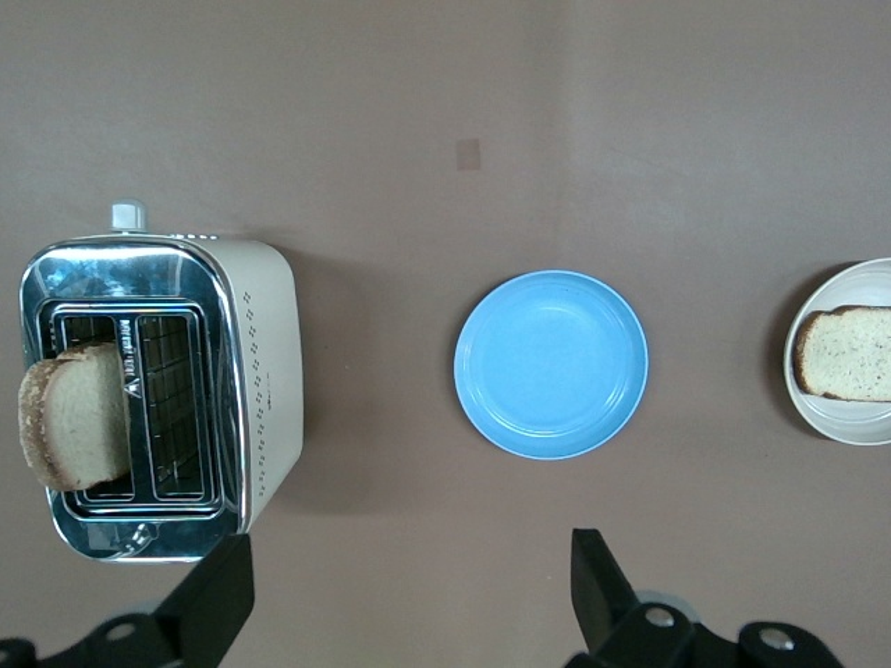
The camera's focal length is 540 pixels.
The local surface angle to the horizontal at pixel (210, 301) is 7°.
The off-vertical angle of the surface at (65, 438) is 14°.
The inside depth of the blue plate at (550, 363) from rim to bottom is 1.5 cm.
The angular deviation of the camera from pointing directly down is 9°.
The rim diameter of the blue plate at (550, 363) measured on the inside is 18.5 cm.
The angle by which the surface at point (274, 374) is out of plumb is 0°.
